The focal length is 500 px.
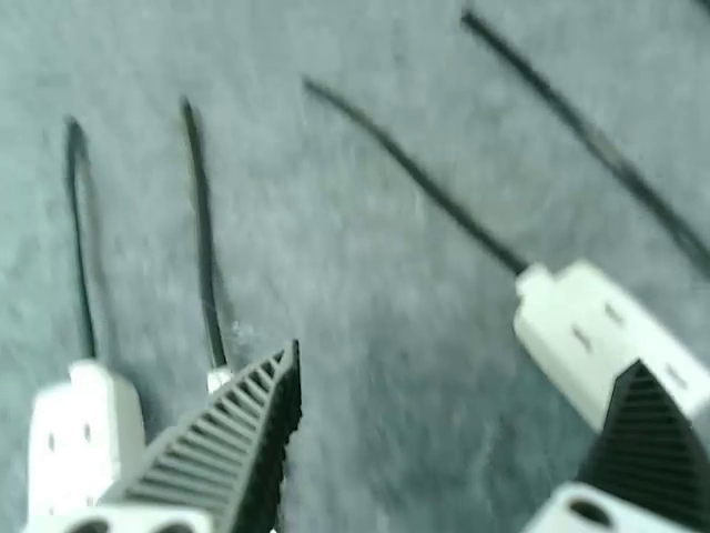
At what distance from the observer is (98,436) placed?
14.2 centimetres

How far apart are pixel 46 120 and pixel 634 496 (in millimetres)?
238

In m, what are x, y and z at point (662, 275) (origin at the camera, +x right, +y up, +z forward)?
(0.091, -0.003, 0.147)

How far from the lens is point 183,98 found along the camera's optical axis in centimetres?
20.0

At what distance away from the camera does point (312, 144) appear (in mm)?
183

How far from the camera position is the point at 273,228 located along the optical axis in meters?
0.18

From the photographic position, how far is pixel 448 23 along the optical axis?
188 millimetres

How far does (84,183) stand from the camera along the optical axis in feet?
0.65

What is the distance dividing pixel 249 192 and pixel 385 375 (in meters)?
0.08

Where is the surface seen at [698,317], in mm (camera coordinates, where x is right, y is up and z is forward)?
(98, -14, 142)

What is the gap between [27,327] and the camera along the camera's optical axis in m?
0.18

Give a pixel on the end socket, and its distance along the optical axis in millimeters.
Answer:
(83, 426), 144 millimeters

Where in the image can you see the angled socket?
(594, 334)

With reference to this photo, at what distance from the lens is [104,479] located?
137mm

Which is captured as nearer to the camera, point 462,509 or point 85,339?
point 462,509

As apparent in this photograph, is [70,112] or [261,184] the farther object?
[70,112]

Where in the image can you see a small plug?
(219, 379)

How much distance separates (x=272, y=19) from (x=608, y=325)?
6.63 inches

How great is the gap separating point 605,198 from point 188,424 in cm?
13.7

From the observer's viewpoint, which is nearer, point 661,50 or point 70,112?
point 661,50
